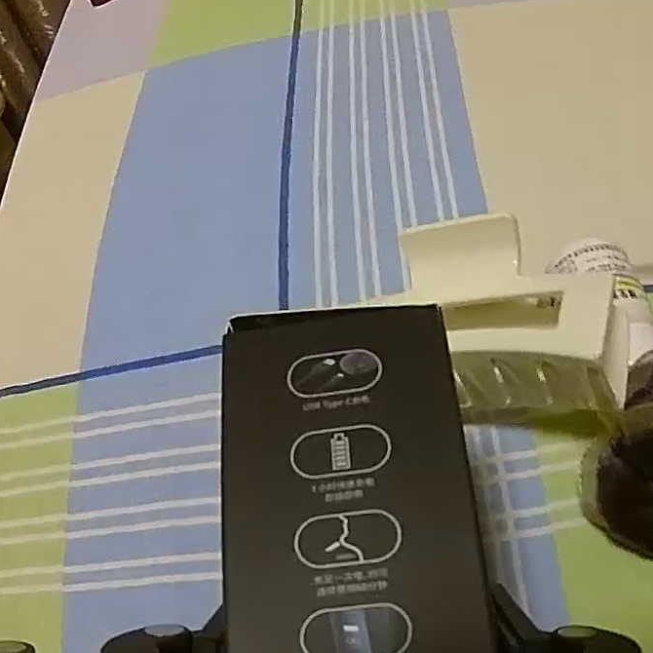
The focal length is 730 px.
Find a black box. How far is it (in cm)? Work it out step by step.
Location: (353, 535)
Edge pixels: (223, 560), (481, 549)
Apparent size = sqrt((481 - 223)^2 + (560 - 549)^2) = 258 px
Physical size ≈ 3.9 cm
Depth = focal length * physical size / apparent size = 730 * 3.9 / 258 = 11.0 cm
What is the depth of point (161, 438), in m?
0.220
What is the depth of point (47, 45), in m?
1.189
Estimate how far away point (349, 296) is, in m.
0.232
